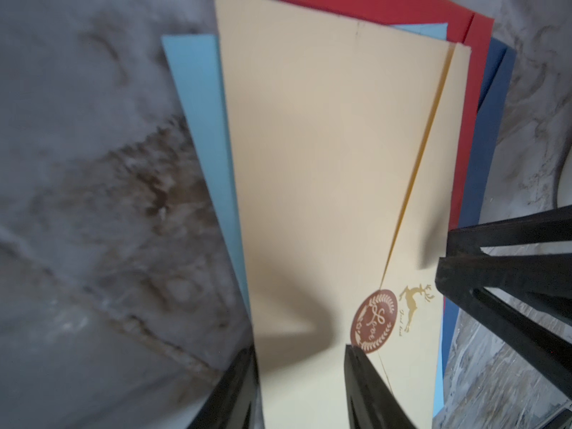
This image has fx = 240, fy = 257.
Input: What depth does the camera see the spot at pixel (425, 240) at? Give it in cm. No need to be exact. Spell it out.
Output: Eleven centimetres
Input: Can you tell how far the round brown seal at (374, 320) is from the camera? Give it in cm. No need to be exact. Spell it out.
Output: Ten centimetres
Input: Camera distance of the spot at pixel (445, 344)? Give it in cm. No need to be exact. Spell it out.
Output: Fifteen centimetres
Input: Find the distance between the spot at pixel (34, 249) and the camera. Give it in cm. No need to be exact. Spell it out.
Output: Seven centimetres
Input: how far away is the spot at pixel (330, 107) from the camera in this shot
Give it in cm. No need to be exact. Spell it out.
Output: Eight centimetres
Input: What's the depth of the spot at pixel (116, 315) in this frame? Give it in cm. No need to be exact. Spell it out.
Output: Seven centimetres
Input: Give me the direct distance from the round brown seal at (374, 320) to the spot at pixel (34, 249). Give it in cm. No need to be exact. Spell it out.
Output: Eleven centimetres
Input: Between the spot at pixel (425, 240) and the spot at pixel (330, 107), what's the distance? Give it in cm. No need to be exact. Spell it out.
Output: Seven centimetres
